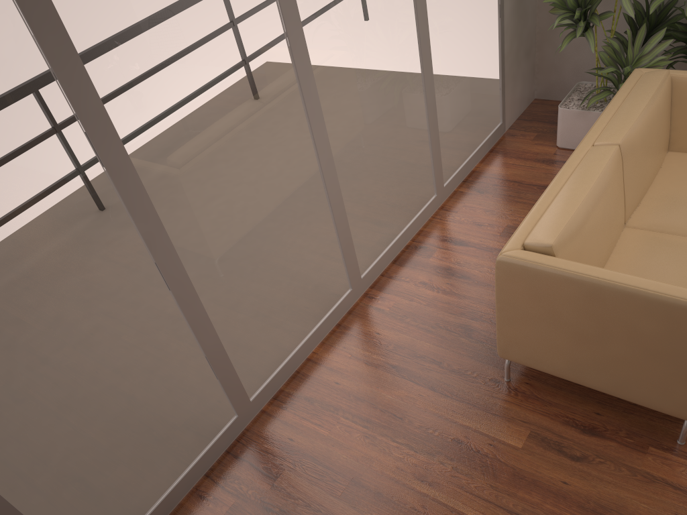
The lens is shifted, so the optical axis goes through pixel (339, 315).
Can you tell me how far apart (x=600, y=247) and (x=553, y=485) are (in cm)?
107

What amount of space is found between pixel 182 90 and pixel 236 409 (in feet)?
4.93

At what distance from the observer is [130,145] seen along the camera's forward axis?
2067 mm

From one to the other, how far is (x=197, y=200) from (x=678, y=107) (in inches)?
104

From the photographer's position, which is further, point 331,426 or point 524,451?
point 331,426

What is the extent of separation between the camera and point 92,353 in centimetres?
219

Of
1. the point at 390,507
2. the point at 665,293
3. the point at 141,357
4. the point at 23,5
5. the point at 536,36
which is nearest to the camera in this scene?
the point at 23,5

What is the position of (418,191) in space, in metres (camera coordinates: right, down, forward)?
(0.51, -0.79, 3.80)

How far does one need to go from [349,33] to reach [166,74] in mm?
1089

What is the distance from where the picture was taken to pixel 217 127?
92.4 inches

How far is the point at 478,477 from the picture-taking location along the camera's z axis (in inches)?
102

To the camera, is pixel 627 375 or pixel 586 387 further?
pixel 586 387

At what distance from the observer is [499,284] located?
251 cm

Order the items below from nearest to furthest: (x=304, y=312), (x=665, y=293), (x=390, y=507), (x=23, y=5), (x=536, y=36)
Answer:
(x=23, y=5) → (x=665, y=293) → (x=390, y=507) → (x=304, y=312) → (x=536, y=36)

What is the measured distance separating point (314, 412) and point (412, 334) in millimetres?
712

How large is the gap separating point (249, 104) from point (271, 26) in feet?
1.07

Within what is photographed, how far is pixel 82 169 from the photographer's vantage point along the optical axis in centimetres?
195

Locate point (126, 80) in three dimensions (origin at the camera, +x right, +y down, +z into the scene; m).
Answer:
(-0.71, -0.79, 1.98)

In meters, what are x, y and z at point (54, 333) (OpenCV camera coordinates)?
(-0.98, 0.06, 2.04)

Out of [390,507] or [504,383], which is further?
[504,383]

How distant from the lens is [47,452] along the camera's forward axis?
2154 millimetres

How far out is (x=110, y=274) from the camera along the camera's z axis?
2149 mm

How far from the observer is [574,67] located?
4.58 metres
